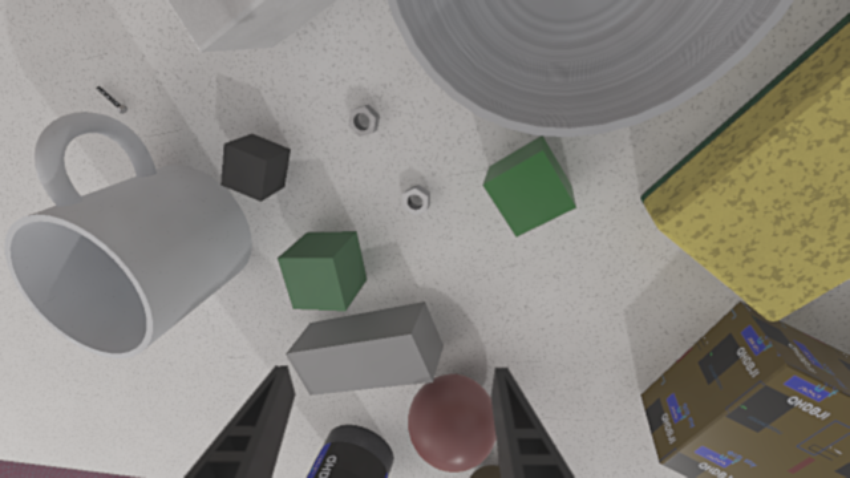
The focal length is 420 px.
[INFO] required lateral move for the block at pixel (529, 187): right
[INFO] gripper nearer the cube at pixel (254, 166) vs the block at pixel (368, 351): the block
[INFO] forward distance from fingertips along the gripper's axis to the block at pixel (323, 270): 89mm
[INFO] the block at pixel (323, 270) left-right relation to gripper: left
